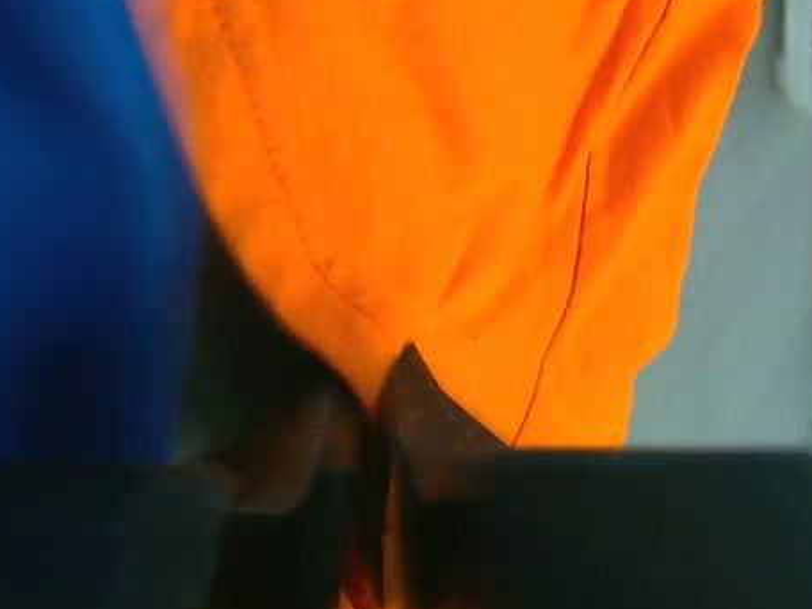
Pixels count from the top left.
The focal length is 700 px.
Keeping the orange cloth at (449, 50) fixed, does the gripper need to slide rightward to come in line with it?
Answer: Yes.
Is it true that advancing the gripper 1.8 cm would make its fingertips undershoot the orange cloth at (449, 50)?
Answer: Yes.
